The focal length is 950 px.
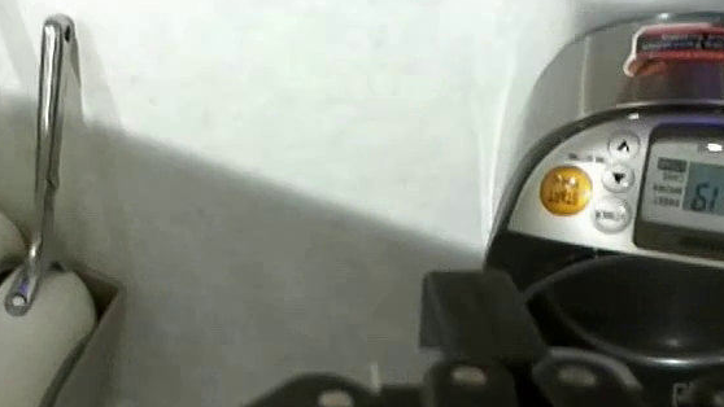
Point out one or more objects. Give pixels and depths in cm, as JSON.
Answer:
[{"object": "rice cooker", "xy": [720, 126], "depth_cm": 47.0}]

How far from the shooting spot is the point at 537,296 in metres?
0.50

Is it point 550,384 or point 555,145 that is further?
point 555,145

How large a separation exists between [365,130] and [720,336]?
297 mm

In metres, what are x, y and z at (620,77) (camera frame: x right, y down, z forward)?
(0.134, -0.066, 0.511)

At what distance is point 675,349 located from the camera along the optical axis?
19.38 inches

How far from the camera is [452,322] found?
148 millimetres

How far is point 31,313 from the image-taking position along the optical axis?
0.72 metres

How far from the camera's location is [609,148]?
0.48 meters

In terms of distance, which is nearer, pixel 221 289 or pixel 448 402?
pixel 448 402

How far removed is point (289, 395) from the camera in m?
0.12

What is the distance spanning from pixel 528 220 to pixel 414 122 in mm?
206

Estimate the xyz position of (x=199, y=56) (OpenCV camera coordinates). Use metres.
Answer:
(-0.119, -0.107, 0.691)

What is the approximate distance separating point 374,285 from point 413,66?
207 mm

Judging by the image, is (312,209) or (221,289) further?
(221,289)

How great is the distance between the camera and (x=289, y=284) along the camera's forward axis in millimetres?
806

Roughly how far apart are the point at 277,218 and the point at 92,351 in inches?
8.26

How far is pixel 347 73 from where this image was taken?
2.194ft
